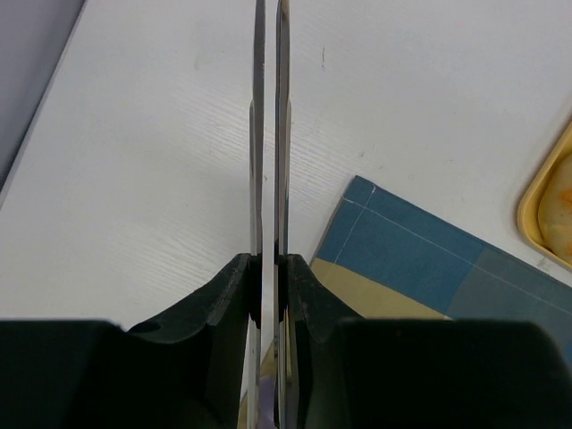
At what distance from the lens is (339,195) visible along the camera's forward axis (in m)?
0.318

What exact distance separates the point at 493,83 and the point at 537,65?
1.73 inches

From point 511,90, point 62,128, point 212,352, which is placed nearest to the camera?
point 212,352

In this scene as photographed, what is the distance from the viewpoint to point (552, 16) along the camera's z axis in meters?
0.311

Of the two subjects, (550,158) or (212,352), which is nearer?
(212,352)

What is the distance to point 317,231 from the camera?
32.1cm

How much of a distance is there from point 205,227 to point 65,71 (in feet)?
0.572

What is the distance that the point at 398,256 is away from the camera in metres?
0.329

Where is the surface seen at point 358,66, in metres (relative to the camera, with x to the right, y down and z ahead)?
(0.067, -0.135, 0.305)

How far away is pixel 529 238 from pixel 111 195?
15.18 inches

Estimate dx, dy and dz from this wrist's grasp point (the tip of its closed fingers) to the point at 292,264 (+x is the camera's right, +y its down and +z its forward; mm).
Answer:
(9, -1, -24)

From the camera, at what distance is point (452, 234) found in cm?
33.0

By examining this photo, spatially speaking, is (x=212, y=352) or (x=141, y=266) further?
(x=141, y=266)

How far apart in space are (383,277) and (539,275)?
0.160 metres

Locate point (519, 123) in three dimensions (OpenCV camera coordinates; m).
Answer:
(0.221, -0.090, 0.322)

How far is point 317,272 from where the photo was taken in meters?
0.324

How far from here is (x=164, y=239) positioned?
31.3 centimetres

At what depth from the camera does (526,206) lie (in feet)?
1.078

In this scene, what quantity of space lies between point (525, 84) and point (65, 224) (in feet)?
1.424

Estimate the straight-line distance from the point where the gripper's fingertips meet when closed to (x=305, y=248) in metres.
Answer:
0.176

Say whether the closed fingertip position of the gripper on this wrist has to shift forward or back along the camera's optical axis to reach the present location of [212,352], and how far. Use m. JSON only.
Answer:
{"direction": "back", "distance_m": 0.088}

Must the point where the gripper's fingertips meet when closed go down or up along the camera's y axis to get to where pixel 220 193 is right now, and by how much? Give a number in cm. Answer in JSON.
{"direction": "up", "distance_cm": 4.0}

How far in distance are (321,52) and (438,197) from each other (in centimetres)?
16.9

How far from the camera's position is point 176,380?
0.051 meters

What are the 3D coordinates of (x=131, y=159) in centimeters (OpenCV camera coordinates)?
(-13.1, -5.2, 30.1)

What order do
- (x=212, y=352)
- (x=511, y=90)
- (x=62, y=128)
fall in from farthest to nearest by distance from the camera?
(x=511, y=90) → (x=62, y=128) → (x=212, y=352)

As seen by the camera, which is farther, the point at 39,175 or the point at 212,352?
the point at 39,175
